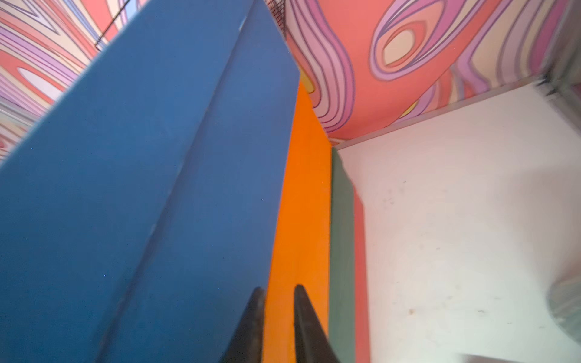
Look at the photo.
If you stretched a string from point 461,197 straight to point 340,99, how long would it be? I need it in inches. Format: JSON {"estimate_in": 12.9}
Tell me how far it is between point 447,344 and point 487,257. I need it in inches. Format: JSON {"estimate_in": 5.8}
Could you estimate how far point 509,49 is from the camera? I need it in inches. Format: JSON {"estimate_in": 15.8}
